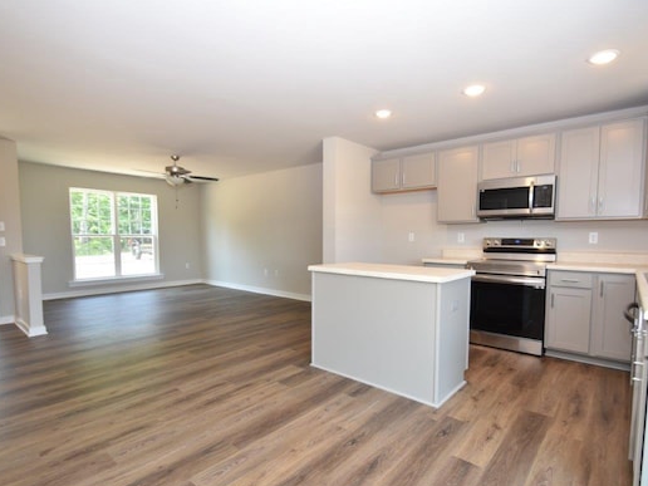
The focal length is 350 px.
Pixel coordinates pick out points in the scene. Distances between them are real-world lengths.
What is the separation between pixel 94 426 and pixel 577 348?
386 cm

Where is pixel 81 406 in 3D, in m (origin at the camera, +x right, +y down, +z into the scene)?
(-1.69, 1.15, 2.56)

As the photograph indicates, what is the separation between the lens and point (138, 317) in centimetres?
520

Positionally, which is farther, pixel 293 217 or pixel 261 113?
pixel 293 217

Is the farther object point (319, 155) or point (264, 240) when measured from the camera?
point (264, 240)

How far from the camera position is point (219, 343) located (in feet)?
12.9

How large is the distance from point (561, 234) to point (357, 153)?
8.27 ft

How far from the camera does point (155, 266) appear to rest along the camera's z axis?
7.93 m

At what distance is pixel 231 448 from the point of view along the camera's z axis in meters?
2.01

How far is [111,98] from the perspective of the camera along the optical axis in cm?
321

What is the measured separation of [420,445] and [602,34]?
8.57ft

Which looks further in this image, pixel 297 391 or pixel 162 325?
pixel 162 325

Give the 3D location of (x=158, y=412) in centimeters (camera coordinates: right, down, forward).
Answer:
(-111, 115, 244)

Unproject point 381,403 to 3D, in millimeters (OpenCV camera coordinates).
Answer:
(415, 1154, 2475)

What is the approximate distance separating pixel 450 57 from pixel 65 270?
7408 mm

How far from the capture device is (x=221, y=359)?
3.43 meters

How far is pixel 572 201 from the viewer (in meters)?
3.22

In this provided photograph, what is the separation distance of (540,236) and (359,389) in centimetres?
257

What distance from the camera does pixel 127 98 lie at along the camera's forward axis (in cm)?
321

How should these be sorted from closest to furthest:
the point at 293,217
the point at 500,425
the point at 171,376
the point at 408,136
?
the point at 500,425 → the point at 171,376 → the point at 408,136 → the point at 293,217

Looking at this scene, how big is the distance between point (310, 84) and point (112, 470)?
2.77m

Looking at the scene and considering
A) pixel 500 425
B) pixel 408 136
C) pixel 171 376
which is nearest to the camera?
pixel 500 425

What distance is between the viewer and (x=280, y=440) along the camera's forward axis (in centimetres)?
208
